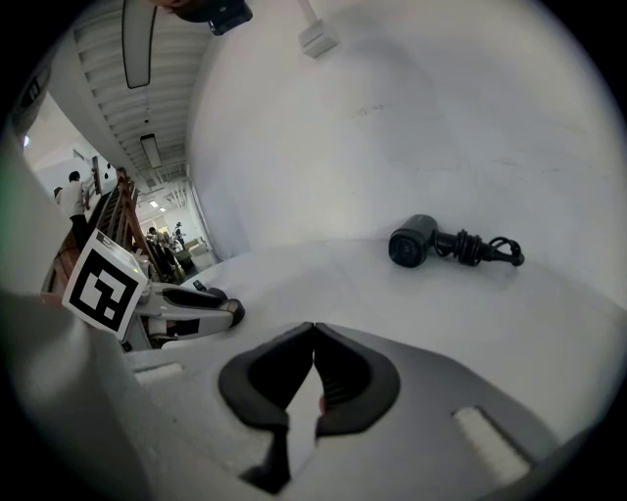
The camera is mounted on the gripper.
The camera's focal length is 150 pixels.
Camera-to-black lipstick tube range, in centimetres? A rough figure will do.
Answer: The camera can't see the black lipstick tube from here.
